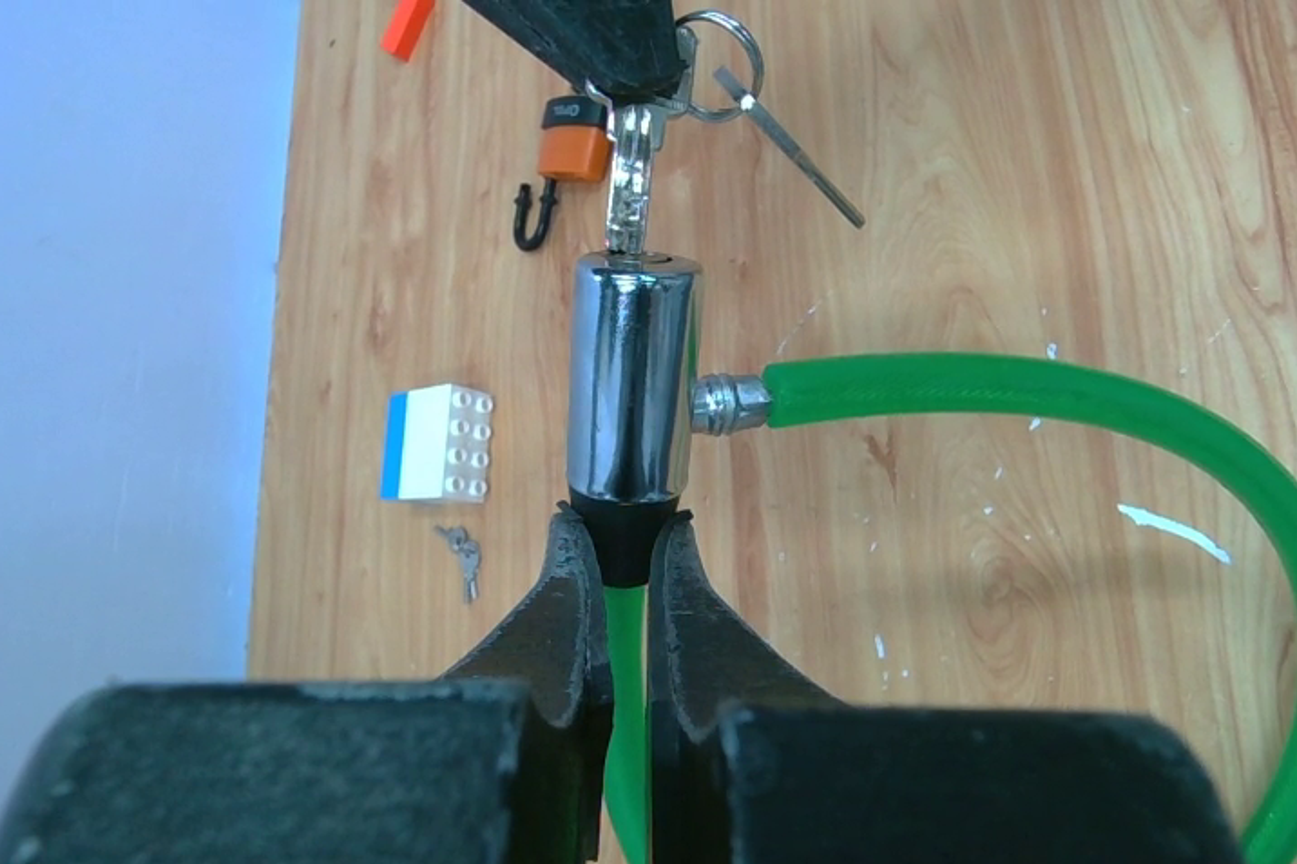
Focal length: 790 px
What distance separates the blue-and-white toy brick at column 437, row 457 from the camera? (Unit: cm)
43.4 centimetres.

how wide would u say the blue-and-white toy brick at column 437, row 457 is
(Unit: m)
0.063 metres.

